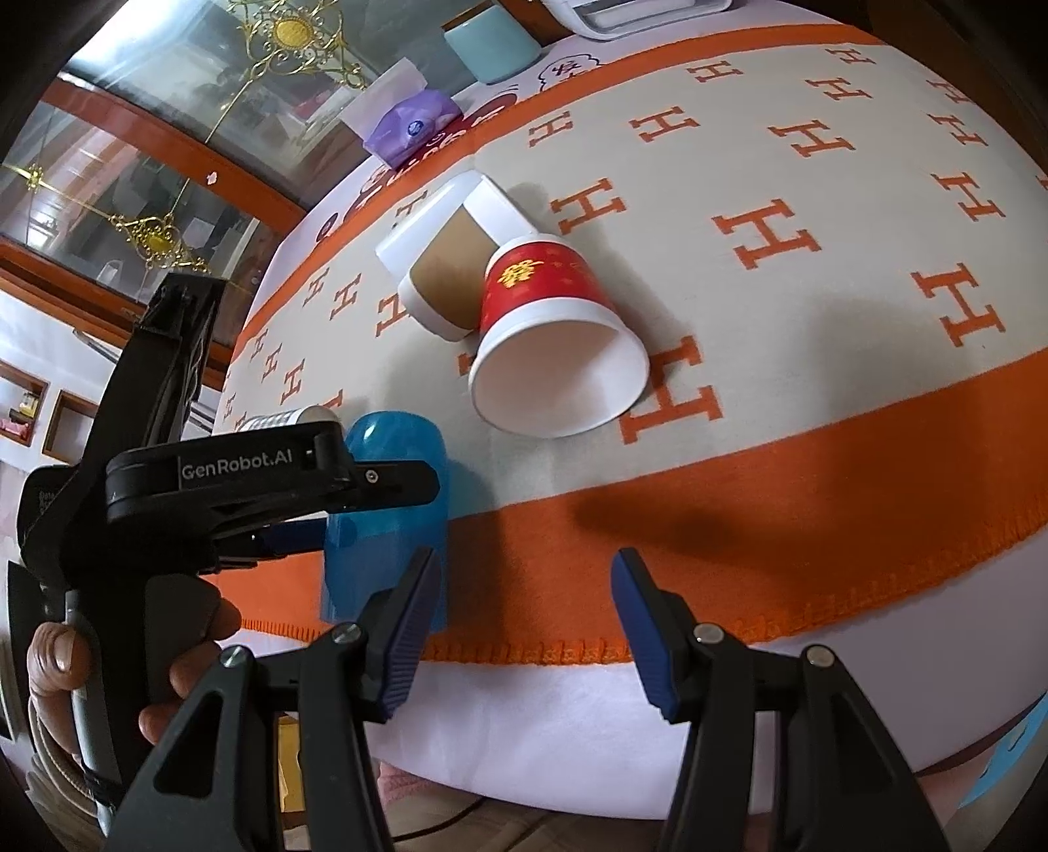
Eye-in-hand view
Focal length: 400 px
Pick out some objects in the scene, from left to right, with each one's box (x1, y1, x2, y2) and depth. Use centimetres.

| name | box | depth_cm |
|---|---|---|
| purple tissue pack | [364, 88, 462, 168] | 39.4 |
| red paper cup | [469, 235, 649, 438] | 14.8 |

